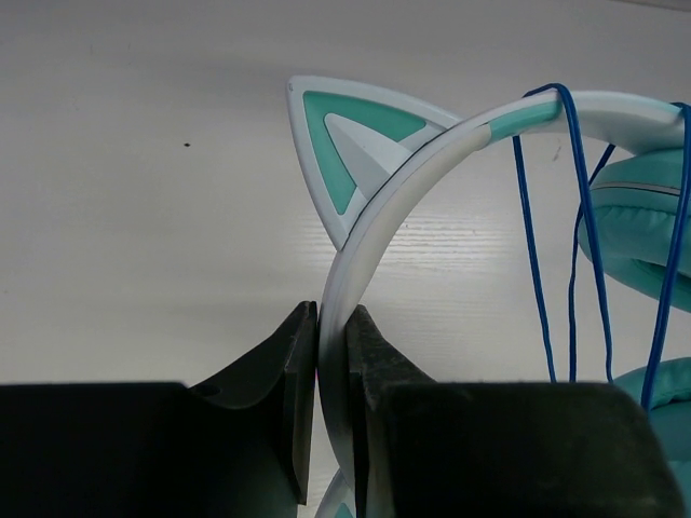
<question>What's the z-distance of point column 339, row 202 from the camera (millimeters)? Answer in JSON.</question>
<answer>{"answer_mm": 126}</answer>
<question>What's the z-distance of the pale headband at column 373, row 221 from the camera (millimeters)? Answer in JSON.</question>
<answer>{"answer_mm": 125}</answer>
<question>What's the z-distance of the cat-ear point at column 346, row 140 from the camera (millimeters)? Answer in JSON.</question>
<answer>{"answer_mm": 126}</answer>
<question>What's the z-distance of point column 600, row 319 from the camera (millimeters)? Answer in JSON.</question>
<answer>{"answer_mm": 417}</answer>
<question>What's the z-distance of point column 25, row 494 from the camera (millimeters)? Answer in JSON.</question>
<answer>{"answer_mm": 29}</answer>
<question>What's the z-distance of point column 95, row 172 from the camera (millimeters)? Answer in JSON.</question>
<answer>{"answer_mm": 351}</answer>
